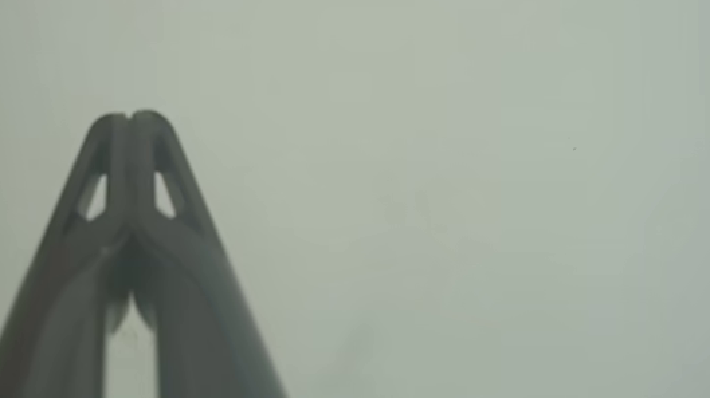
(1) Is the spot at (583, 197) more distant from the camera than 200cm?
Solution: No.
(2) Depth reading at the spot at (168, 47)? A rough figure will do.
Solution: 61cm.
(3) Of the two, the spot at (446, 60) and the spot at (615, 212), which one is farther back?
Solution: The spot at (615, 212).
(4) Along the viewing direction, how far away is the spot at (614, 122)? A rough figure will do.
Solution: 80cm.
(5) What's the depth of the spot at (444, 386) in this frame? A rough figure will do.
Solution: 101cm.
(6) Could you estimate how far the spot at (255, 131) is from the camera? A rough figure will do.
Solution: 71cm.
